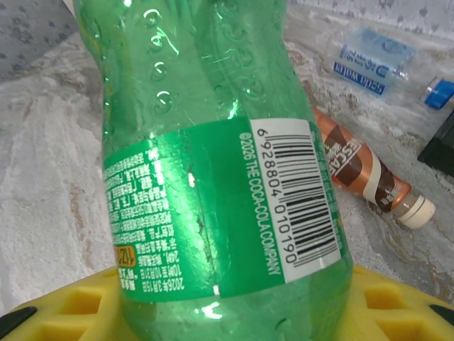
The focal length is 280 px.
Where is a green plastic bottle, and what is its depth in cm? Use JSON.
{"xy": [232, 250], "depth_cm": 5.7}
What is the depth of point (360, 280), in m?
0.074
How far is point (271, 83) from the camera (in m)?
0.071
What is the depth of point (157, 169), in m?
0.061
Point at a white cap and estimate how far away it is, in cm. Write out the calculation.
Location: (420, 213)
Edge pixels: (407, 225), (430, 201)
Size in the image = sqrt((430 - 407)^2 + (225 - 201)^2) = 33 px
Actual size: about 3.1 cm
Distance from the camera = focal length * actual size / size in the image = 280 * 3.1 / 33 = 26.3 cm
